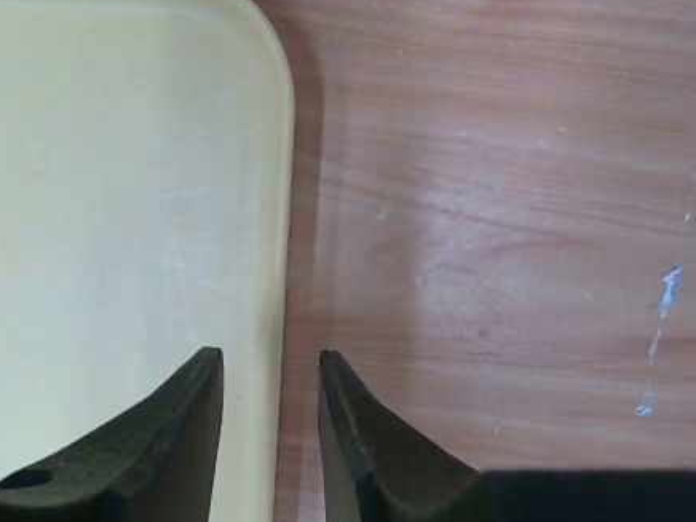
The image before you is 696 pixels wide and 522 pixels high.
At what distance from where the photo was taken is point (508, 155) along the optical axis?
0.533ft

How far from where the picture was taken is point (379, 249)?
0.551 feet

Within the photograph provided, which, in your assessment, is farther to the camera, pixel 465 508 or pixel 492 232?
pixel 492 232

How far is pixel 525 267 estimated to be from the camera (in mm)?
167

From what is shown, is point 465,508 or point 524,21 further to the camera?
point 524,21

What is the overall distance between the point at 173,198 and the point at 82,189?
0.087 feet

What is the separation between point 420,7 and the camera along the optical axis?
157 millimetres

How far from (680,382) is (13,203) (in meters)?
0.189

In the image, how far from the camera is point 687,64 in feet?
0.514

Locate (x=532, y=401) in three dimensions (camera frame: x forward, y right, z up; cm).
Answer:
(17.3, 5.0, -3.9)

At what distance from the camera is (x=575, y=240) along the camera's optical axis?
0.541 ft

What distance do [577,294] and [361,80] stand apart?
0.259 ft

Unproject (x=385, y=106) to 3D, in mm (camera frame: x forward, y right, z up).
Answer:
(162, 9, 40)

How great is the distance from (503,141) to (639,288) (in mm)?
52

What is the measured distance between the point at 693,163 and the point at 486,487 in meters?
0.152

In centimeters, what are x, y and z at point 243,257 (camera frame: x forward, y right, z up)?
(16.8, -2.9, 0.1)

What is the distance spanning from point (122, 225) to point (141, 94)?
0.036m

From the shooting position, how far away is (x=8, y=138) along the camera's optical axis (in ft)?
0.546

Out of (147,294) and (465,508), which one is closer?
(465,508)

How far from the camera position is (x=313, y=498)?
0.181 meters

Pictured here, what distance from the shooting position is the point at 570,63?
0.518 feet
